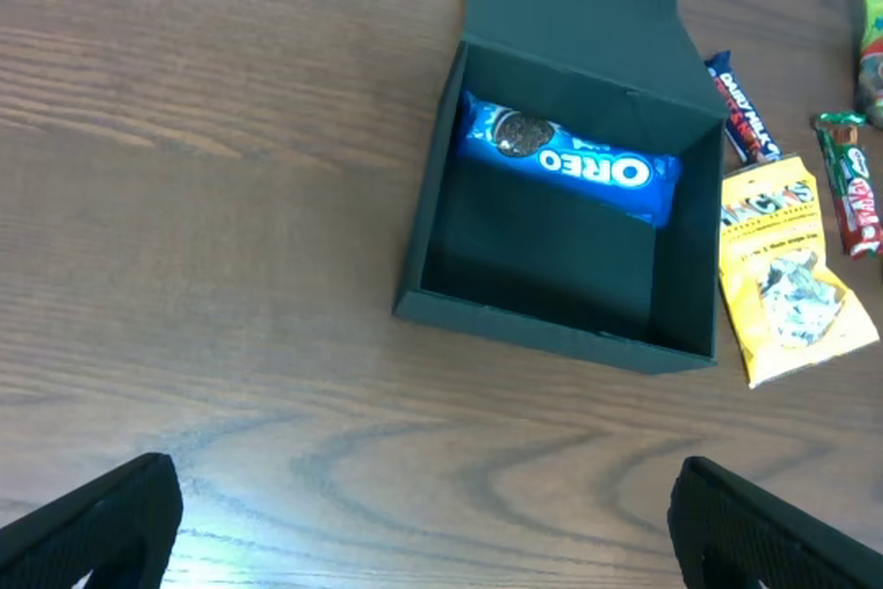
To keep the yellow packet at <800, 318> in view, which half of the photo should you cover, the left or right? left
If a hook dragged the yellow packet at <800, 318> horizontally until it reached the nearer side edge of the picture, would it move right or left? right
